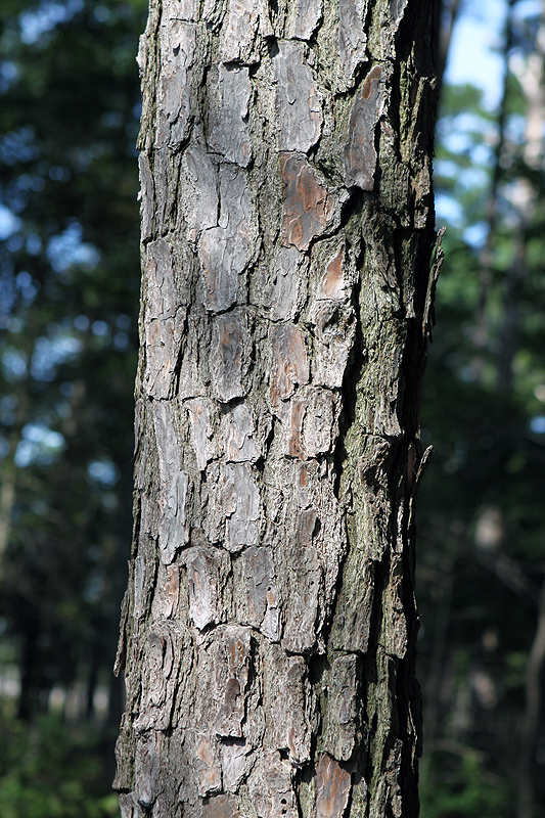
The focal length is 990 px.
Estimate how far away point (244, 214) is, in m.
0.996
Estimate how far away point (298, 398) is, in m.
0.970
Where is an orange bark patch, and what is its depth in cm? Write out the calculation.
Location: (302, 201)
Opposite edges: (297, 156), (307, 248)
Size in the image = sqrt((307 - 297)^2 + (248 - 156)^2) = 93 px
True size ≈ 9.2 cm
Depth = focal length * true size / size in the image = 990 * 9.2 / 93 = 97.9 cm
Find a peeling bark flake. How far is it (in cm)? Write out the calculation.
Location: (226, 241)
Opposite edges: (216, 311), (237, 168)
Size in the image = sqrt((237 - 216)^2 + (311 - 168)^2) = 145 px
True size ≈ 14.6 cm
Depth = focal length * true size / size in the image = 990 * 14.6 / 145 = 99.7 cm
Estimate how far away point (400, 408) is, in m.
0.996
